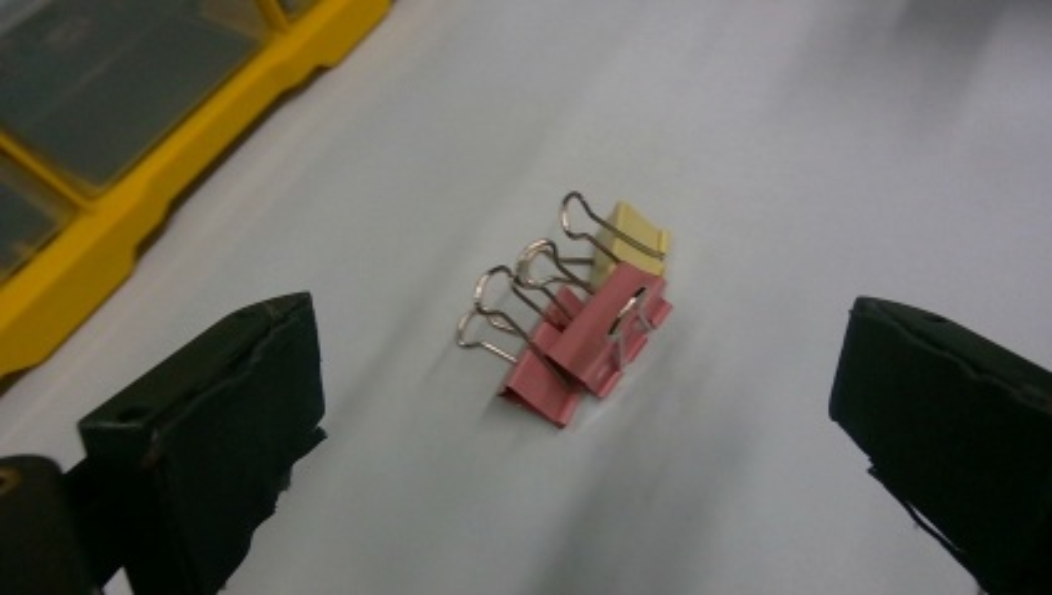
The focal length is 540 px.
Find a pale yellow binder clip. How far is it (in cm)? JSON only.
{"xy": [628, 241], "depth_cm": 20.1}
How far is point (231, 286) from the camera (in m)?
0.226
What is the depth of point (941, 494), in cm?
7.3
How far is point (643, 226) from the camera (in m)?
0.210
